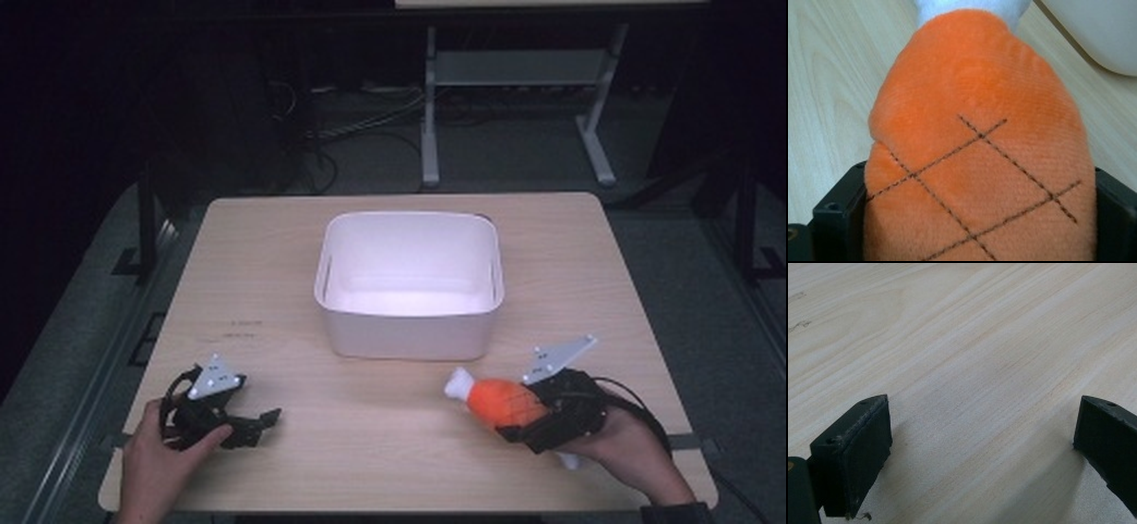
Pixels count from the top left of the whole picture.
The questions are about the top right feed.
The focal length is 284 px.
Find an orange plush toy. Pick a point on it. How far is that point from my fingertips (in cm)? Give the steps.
Where the fingertips would meet: pixel (967, 172), depth ≈ 11.2 cm
Orange plush toy: pixel (976, 188), depth ≈ 6.9 cm
Forward = object depth - fingertip depth = 6.9 - 11.2 = -4.3 cm
Right of the fingertips ≈ -0.1 cm
Down from the fingertips ≈ 0.2 cm
Total distance = sqrt(forward^2 + right^2 + down^2) = sqrt((-4.3)^2 + (-0.1)^2 + 0.2^2) = 4.3 cm
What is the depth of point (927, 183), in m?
0.070
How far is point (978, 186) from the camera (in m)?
0.069
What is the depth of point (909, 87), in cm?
7.8
